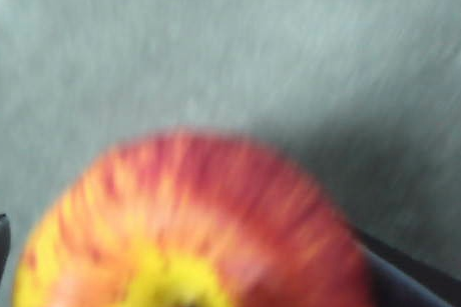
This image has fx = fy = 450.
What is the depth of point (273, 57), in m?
0.15
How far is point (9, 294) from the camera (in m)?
0.14
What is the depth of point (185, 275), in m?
0.07
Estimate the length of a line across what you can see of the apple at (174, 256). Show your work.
True span ≈ 6.3 cm
Opposite edges: (21, 256), (363, 256)
Apparent span = 363 − 21 = 342 px
